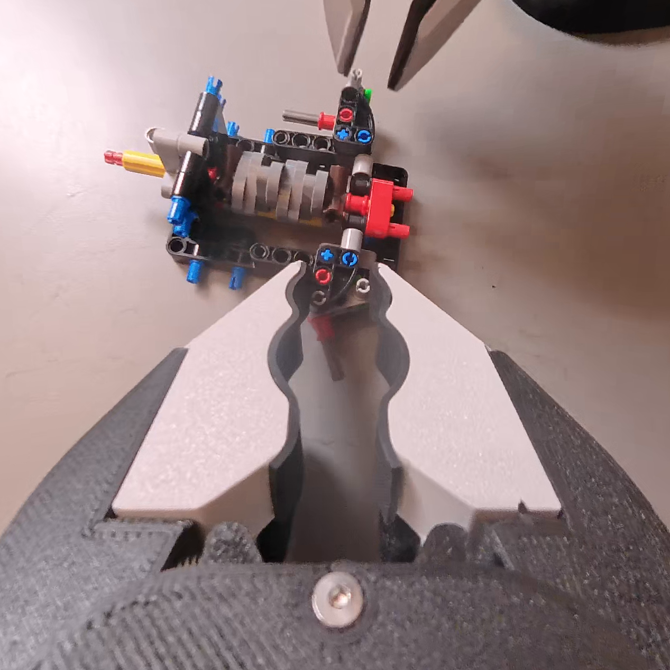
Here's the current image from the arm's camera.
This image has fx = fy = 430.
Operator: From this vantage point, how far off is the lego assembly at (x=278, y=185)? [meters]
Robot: 0.15 meters
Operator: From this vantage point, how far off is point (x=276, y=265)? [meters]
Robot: 0.16 meters
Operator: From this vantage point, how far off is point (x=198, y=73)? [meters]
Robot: 0.19 meters
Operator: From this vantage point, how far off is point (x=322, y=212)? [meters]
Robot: 0.15 meters
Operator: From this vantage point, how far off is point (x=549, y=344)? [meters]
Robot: 0.18 meters
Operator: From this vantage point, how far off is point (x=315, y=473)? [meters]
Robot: 0.16 meters
